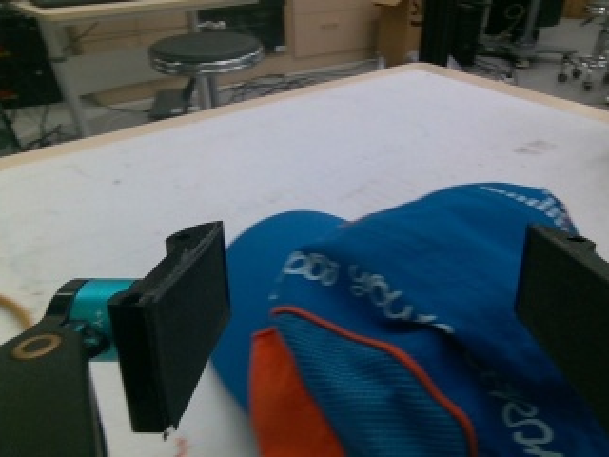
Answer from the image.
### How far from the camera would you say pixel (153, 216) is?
approximately 13.3 inches

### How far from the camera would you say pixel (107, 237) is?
approximately 12.5 inches

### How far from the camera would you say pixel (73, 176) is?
approximately 15.6 inches

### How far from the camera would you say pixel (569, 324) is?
approximately 3.1 inches

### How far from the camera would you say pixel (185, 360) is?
approximately 3.1 inches

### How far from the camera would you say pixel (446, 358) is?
approximately 5.3 inches

